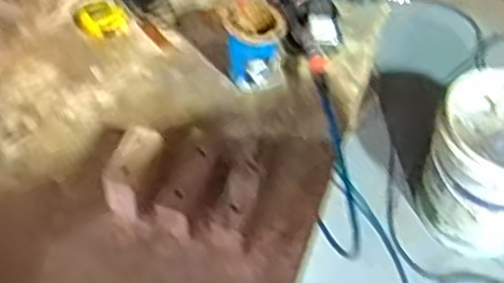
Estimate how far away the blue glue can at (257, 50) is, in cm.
108.2
